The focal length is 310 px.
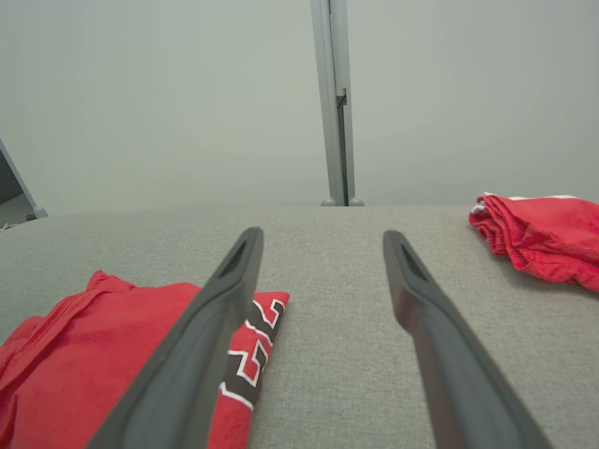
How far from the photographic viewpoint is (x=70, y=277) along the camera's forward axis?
1.268 ft

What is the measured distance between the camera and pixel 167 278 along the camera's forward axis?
1.162ft

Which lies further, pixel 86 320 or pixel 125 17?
pixel 125 17

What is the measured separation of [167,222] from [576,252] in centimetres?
52.4

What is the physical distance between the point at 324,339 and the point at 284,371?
0.040 metres

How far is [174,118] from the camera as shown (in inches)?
30.96

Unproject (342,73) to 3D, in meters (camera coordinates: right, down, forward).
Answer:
(0.091, -0.319, 0.638)

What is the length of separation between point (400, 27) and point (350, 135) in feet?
0.753

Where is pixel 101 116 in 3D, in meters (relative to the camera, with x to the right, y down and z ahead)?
(-0.519, -0.284, 0.840)

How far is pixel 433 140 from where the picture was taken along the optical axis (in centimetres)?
65.2

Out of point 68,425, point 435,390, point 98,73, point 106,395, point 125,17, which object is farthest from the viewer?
point 98,73

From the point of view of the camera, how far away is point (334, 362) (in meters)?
0.228

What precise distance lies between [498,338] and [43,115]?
3.787ft

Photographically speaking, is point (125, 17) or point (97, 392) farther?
point (125, 17)

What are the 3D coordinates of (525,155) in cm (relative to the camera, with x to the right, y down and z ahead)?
(49.0, -15.0, 61.7)

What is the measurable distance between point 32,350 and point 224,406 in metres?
0.154

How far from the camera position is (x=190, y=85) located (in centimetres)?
73.4

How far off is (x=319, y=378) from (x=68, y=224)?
0.560 meters

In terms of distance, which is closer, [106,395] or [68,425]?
[68,425]

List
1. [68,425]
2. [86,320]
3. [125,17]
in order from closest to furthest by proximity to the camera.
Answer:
[68,425] → [86,320] → [125,17]

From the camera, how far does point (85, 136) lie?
0.885 meters

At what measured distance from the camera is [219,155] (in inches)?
31.71

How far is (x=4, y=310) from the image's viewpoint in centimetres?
34.6
